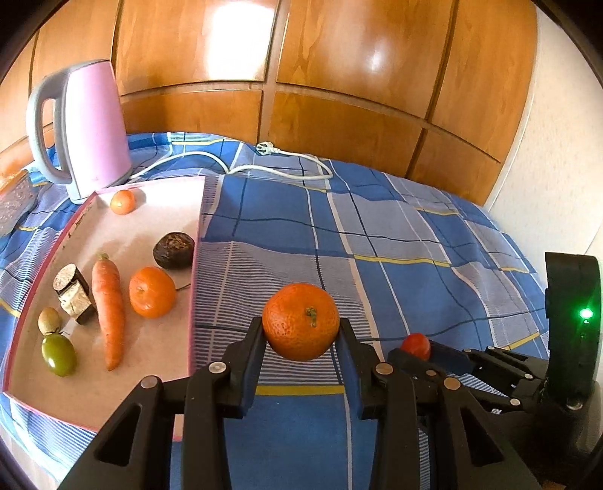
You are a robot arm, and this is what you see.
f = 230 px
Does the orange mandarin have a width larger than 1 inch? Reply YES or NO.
YES.
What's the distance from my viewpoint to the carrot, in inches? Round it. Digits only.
5
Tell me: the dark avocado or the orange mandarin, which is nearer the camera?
orange mandarin
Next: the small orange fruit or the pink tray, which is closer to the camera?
pink tray
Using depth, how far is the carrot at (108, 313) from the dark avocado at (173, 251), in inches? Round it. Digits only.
3
